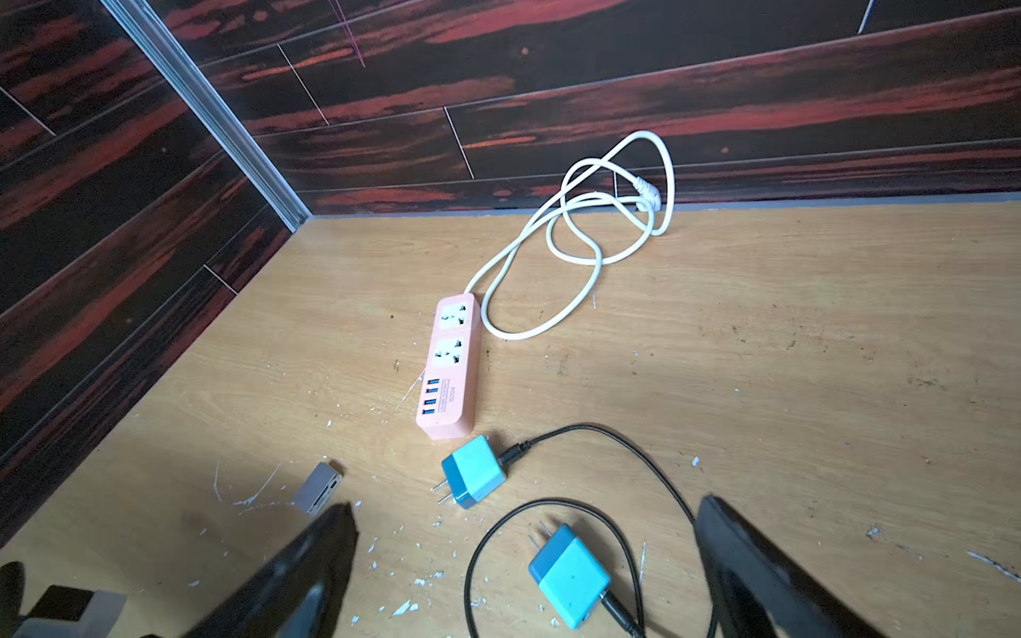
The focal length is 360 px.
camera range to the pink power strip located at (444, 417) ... 34.4 centimetres
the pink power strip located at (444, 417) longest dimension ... 15.9 centimetres
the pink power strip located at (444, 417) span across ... 5.5 centimetres
